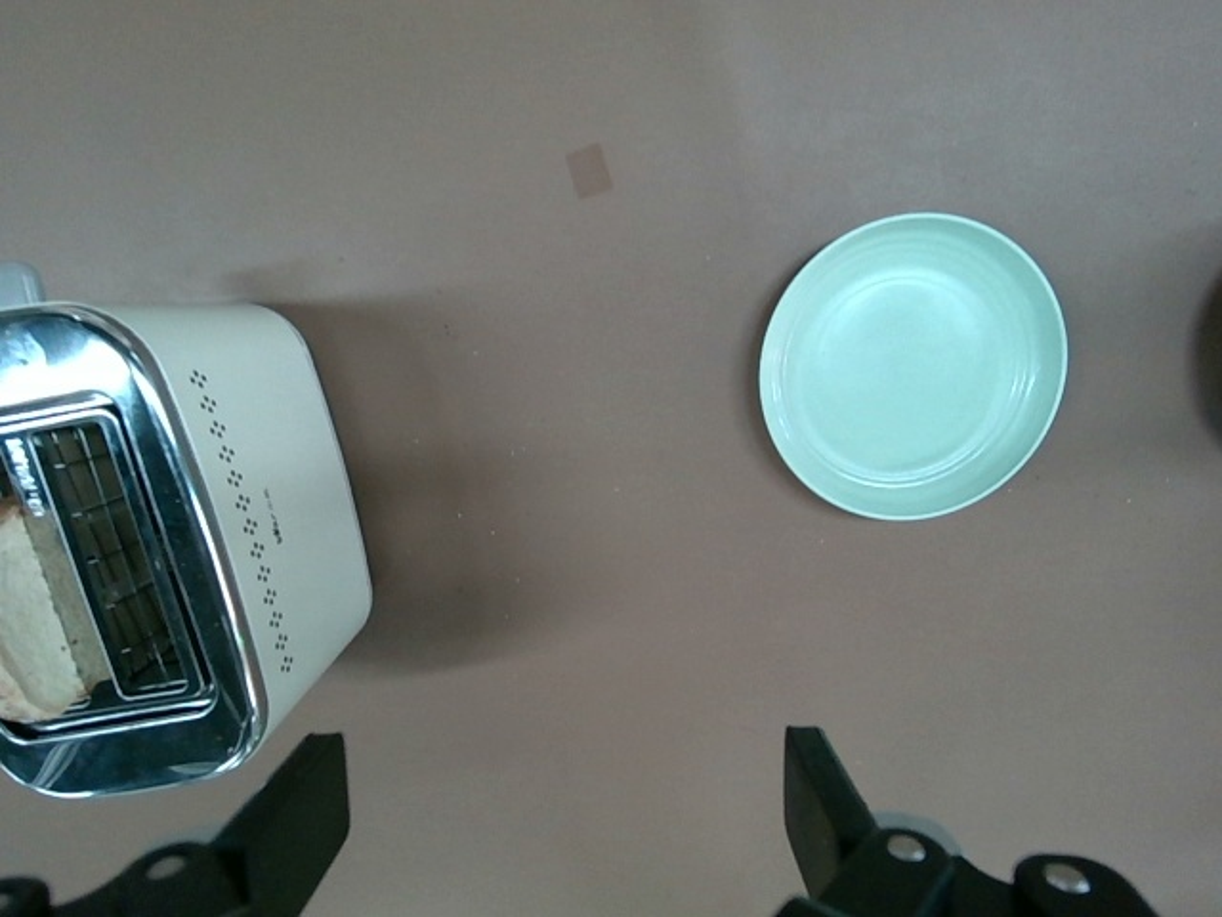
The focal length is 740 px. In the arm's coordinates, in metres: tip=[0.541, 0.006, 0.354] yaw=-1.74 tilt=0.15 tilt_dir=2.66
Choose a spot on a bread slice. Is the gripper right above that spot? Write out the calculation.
Bread slice: pixel (44, 677)
Where the gripper would land: (625, 438)
Offset right in the picture ≈ -0.267 m
Offset up in the picture ≈ -0.070 m
Picture right, in the arm's axes = (cos(yaw), sin(yaw)) = (cos(-1.74), sin(-1.74)) = (-0.168, -0.986)
Picture up, in the arm's axes = (-sin(yaw), cos(yaw)) = (0.986, -0.168)
Move = offset right * picture right + offset up * picture up = -0.267 * (-0.168, -0.986) + (-0.070) * (0.986, -0.168) = (-0.024, 0.275) m
Target = tip + move = (0.541, 0.006) + (-0.024, 0.275) = (0.517, 0.281) m
Distance to move = sqrt((-0.024)^2 + 0.275^2) = 0.276 m
Lined up (within 0.02 m)? 0.276 >= 0.02, so no
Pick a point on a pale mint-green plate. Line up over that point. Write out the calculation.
Pale mint-green plate: pixel (913, 358)
Where the gripper would land: (625, 438)
Offset right in the picture ≈ 0.195 m
Offset up in the picture ≈ 0.053 m
Picture right, in the arm's axes = (cos(yaw), sin(yaw)) = (cos(-1.74), sin(-1.74)) = (-0.168, -0.986)
Picture up, in the arm's axes = (-sin(yaw), cos(yaw)) = (0.986, -0.168)
Move = offset right * picture right + offset up * picture up = 0.195 * (-0.168, -0.986) + 0.053 * (0.986, -0.168) = (0.019, -0.201) m
Target = tip + move = (0.541, 0.006) + (0.019, -0.201) = (0.560, -0.195) m
Distance to move = sqrt(0.019^2 + (-0.201)^2) = 0.202 m
Already lined up (within 0.02 m)? 0.202 >= 0.02, so no
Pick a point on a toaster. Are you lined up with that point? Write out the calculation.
Toaster: pixel (176, 476)
Where the gripper would land: (625, 438)
Offset right in the picture ≈ -0.203 m
Offset up in the picture ≈ 0.020 m, ignoring height (the point only appears below the landing spot because of the viewpoint)
Picture right, in the arm's axes = (cos(yaw), sin(yaw)) = (cos(-1.74), sin(-1.74)) = (-0.168, -0.986)
Picture up, in the arm's axes = (-sin(yaw), cos(yaw)) = (0.986, -0.168)
Move = offset right * picture right + offset up * picture up = -0.203 * (-0.168, -0.986) + 0.020 * (0.986, -0.168) = (0.054, 0.197) m
Target = tip + move = (0.541, 0.006) + (0.054, 0.197) = (0.595, 0.203) m
Distance to move = sqrt(0.054^2 + 0.197^2) = 0.204 m
Lined up (within 0.02 m)? 0.204 >= 0.02, so no
